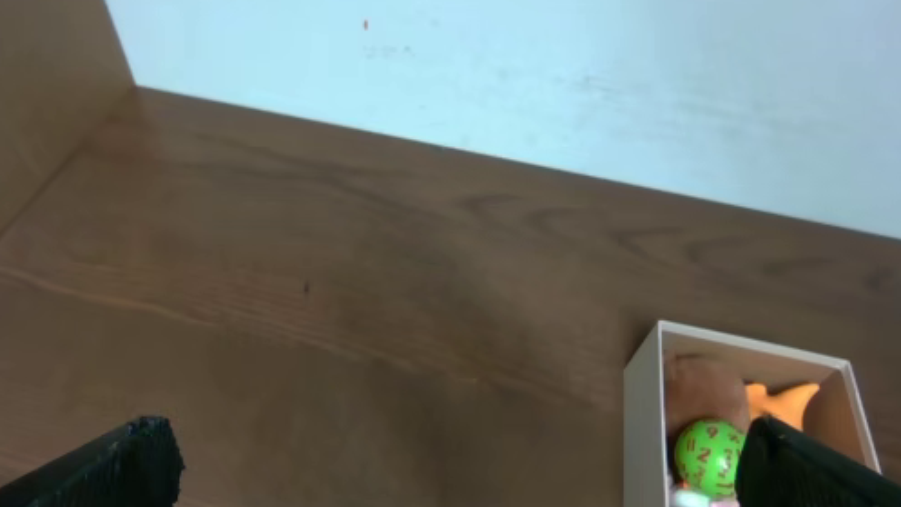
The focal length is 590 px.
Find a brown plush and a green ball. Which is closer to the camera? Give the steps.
Brown plush: at (704, 382), depth ≈ 54.7 cm
Green ball: at (707, 449), depth ≈ 48.7 cm
Compare the depths: 48.7 < 54.7
Closer to the camera: green ball
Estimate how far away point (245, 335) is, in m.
0.62
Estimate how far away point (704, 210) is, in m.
0.81
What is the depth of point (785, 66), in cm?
65.3
